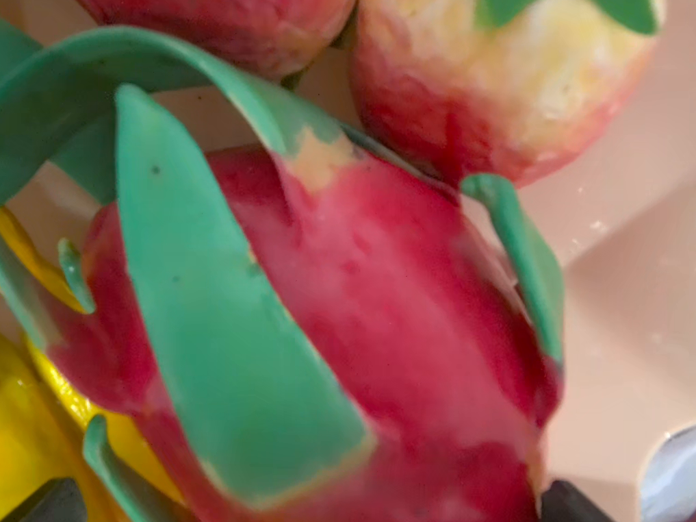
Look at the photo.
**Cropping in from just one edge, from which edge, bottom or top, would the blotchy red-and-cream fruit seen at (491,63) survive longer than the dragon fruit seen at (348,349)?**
bottom

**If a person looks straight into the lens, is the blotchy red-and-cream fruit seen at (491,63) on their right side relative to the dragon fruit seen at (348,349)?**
no

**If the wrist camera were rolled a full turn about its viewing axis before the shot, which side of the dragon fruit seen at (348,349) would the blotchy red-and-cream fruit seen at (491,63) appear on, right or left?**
right

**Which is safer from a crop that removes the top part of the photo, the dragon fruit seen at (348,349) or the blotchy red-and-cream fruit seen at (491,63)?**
the dragon fruit

